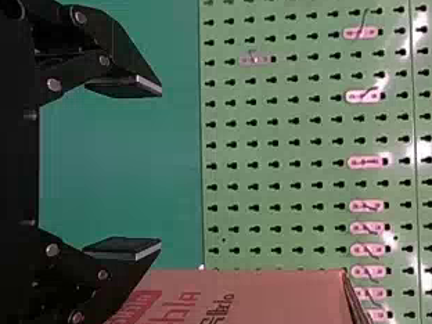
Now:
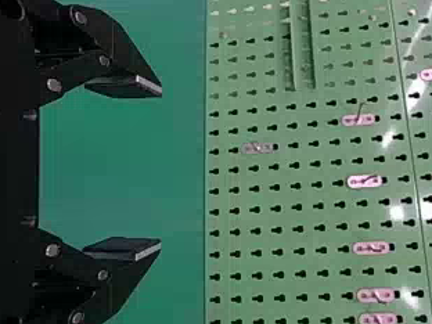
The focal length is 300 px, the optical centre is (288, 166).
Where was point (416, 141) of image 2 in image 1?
[418, 57]
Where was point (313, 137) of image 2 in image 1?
[313, 50]
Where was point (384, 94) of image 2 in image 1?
[389, 6]
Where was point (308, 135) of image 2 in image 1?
[307, 47]
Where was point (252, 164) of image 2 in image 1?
[249, 76]
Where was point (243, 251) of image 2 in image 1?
[239, 163]
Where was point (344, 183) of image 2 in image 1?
[342, 97]
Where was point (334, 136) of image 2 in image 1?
[334, 49]
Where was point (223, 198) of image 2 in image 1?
[220, 111]
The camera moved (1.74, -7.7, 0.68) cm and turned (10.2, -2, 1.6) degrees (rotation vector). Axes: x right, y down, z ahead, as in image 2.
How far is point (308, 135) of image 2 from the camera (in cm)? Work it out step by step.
Same point in image 1: (307, 47)
Lens distortion: small
Corrected for the turn = (307, 47) rotated by (-10.2, 2, -1.6) degrees = (314, 104)
Shift in y = 104 - 135 = -31 px
Pixels from centre = 104 - 166 = -62 px
Depth = (focal length * move down - pixels from centre * move ahead) / shift = (300 * (-7.7) - (-62) * 0.68) / (-31) = (-2310 - (-42.16)) / (-31) = -2267.84 / (-31) = 73.2 cm
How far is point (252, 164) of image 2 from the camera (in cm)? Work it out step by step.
Same point in image 1: (249, 76)
Lens distortion: small
Corrected for the turn = (249, 76) rotated by (-10.2, 2, -1.6) degrees = (259, 133)
Shift in y = 133 - 164 = -31 px
Pixels from centre = 133 - 166 = -33 px
Depth = (focal length * move down - pixels from centre * move ahead) / shift = (300 * (-7.7) - (-33) * 0.68) / (-31) = (-2310 - (-22.44)) / (-31) = -2287.56 / (-31) = 73.8 cm
